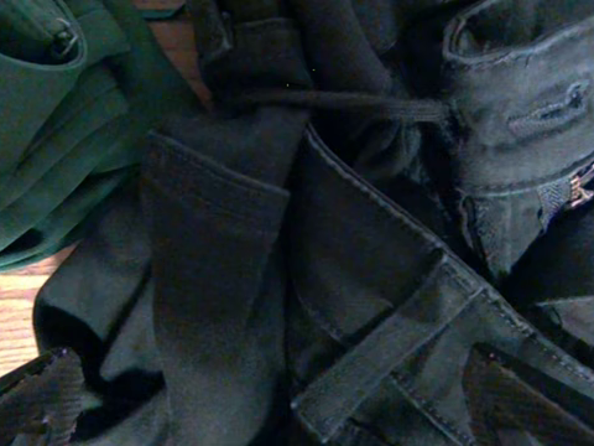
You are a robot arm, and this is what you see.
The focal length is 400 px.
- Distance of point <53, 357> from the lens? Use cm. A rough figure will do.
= 8
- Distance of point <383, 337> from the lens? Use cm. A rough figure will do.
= 11
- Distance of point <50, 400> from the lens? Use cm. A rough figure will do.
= 8
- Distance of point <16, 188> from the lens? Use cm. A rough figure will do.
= 11
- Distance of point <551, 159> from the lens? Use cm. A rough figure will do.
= 12
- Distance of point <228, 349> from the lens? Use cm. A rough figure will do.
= 11
